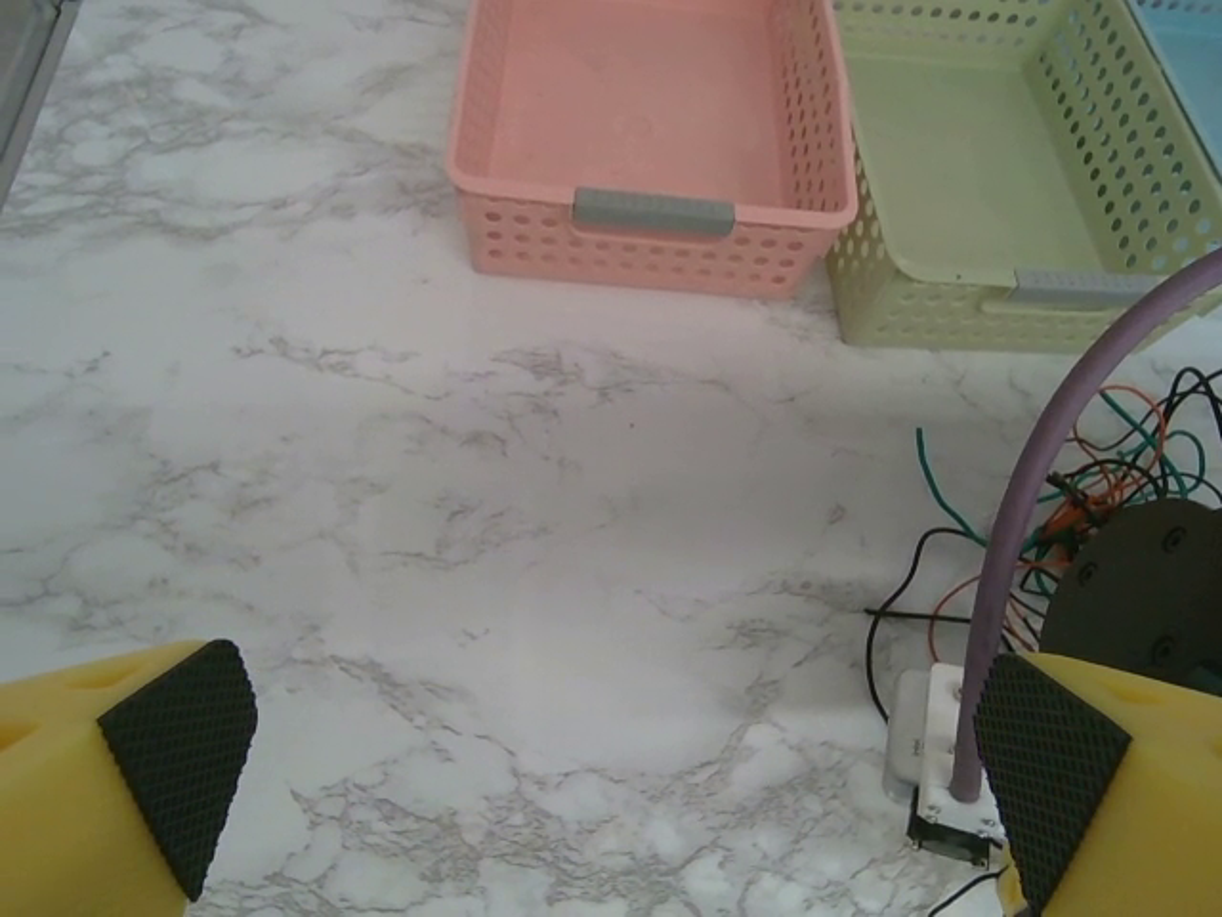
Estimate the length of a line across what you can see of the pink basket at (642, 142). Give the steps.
Physical span ≈ 21.0 cm
Opposite edges: (449, 149), (850, 149)
Apparent span = 850 - 449 = 401 px
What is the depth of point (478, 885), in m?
0.305
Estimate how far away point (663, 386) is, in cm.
41.8
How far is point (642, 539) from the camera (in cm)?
37.8
